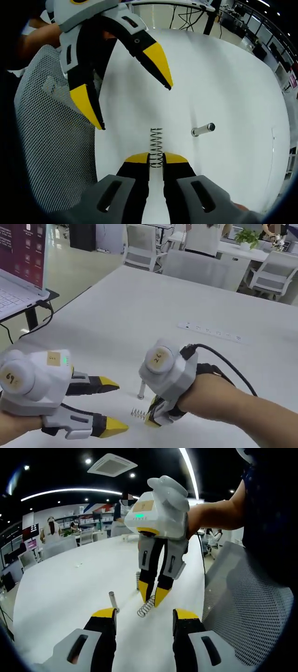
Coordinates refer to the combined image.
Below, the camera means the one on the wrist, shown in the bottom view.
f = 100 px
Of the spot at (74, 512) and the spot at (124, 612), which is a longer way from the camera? the spot at (74, 512)
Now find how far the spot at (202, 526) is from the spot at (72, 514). 5771 mm
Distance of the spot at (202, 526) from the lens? 174 mm
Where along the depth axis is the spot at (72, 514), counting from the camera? 3551 mm
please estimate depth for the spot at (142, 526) 105 mm
